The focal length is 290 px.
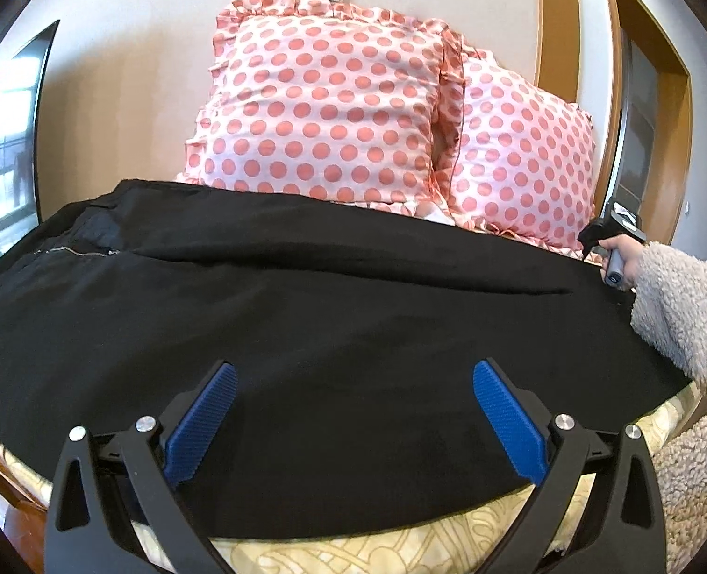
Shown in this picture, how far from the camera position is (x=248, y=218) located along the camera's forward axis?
0.939 feet

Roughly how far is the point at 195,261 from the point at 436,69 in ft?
1.80

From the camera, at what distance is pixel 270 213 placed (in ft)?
1.05

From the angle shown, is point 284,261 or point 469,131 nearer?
point 284,261

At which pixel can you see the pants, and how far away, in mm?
(310, 332), 168 mm

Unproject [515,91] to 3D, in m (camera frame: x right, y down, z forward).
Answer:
(0.325, -0.393, 0.410)

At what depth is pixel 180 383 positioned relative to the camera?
0.11m

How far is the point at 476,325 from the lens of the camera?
0.664 feet

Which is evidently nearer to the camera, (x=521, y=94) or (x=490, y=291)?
(x=490, y=291)

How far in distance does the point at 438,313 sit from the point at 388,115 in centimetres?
38.3

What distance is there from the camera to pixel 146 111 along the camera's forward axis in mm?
441

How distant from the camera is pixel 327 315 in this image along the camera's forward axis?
0.611ft

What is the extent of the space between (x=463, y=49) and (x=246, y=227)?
0.61 meters

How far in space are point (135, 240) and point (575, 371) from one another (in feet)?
1.32

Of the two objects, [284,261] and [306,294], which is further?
[284,261]

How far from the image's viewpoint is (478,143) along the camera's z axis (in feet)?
1.54

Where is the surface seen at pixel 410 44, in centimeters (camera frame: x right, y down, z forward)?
(10.9, -46.3, 39.6)

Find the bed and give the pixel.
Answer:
(357,557)

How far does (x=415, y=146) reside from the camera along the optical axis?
0.46 m
